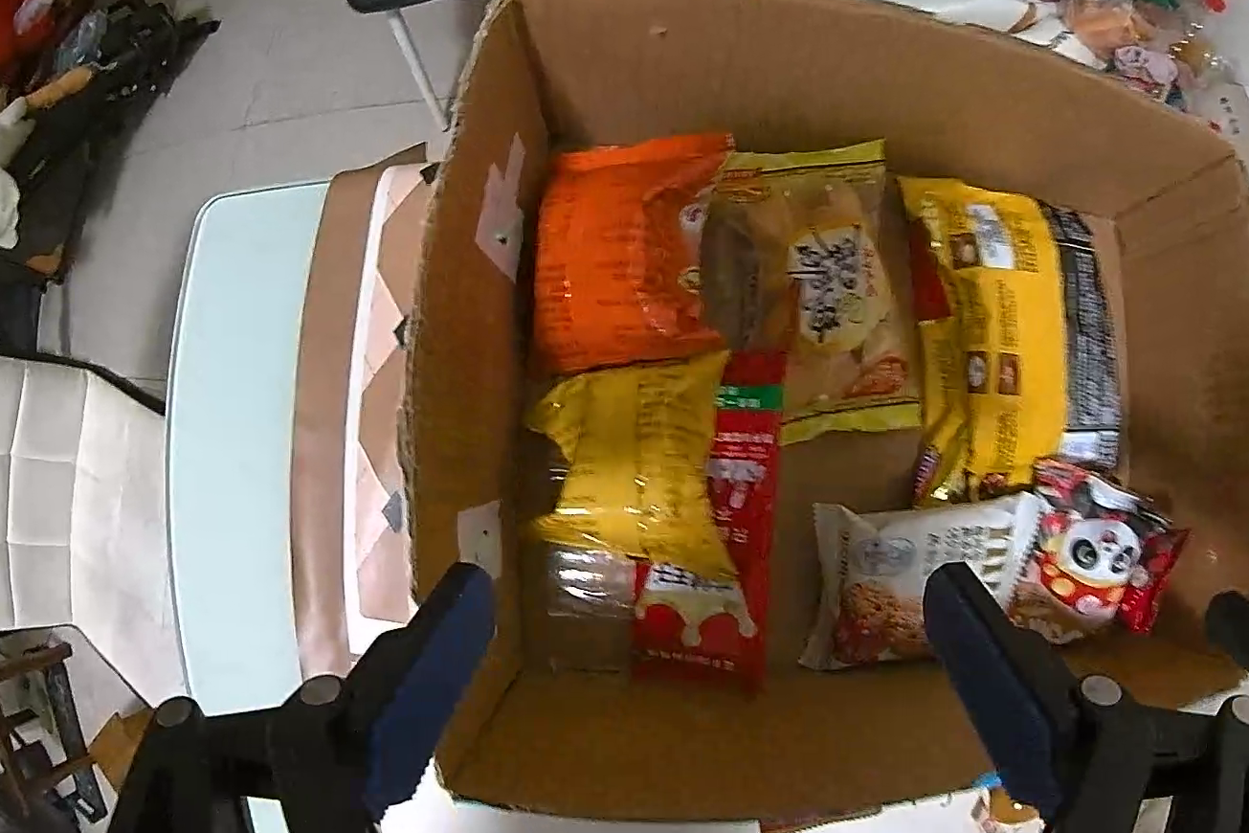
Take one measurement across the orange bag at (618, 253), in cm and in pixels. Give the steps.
Actual size ≈ 6.0 cm
Edge pixels: (534, 252), (699, 255)
Apparent size = √((699 − 534)² + (255 − 252)²) = 165 px
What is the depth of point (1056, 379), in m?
0.221
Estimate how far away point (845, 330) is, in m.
0.222
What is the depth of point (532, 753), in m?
0.154
